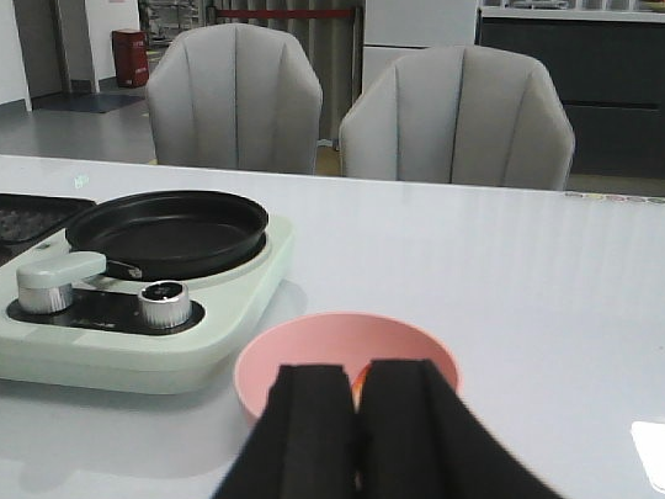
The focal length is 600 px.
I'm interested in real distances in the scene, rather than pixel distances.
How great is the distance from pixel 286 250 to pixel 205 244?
0.072 meters

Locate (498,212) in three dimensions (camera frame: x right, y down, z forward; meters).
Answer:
(0.217, -0.048, 0.790)

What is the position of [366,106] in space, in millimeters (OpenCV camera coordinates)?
(72, -304, 1285)

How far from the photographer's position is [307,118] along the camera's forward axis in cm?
170.5

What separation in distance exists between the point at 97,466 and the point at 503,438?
0.250m

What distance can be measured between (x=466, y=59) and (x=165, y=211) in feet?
3.100

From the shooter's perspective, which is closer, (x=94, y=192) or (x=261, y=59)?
(x=94, y=192)

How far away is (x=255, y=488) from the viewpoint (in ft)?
0.252

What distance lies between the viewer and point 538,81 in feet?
4.052

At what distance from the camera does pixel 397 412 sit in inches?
3.85

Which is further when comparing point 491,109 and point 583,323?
point 491,109

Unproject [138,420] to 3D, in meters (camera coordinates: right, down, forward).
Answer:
(-0.127, 0.112, 0.403)

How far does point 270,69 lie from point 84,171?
94.9 cm

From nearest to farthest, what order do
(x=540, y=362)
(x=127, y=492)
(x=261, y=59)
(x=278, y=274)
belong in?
(x=127, y=492) → (x=540, y=362) → (x=278, y=274) → (x=261, y=59)

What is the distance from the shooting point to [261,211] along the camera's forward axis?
1.793 feet

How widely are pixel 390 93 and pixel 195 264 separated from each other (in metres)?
0.950

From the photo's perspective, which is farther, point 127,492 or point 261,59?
point 261,59

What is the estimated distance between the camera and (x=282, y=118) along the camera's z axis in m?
1.757

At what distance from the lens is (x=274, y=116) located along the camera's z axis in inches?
70.05

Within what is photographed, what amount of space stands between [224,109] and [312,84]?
283 millimetres

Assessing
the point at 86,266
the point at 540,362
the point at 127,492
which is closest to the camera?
the point at 127,492

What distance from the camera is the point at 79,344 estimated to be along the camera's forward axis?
38.1 centimetres

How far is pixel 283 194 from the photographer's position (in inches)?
33.31
